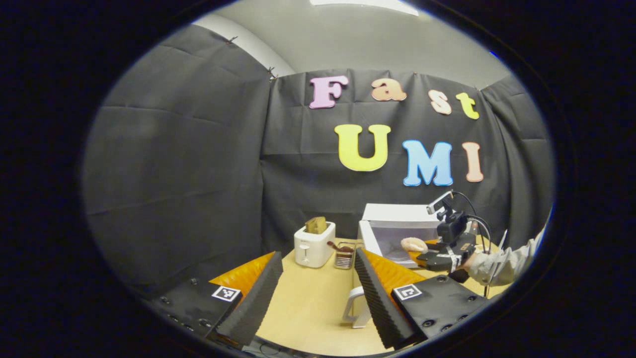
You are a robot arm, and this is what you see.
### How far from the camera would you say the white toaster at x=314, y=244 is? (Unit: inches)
22.6

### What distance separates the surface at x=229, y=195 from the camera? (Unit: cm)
77.7

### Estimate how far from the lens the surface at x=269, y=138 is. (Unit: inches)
42.3

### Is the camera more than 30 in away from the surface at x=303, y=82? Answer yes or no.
Yes.

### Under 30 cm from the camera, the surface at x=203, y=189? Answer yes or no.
No.

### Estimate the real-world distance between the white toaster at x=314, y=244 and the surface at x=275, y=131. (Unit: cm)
90.2

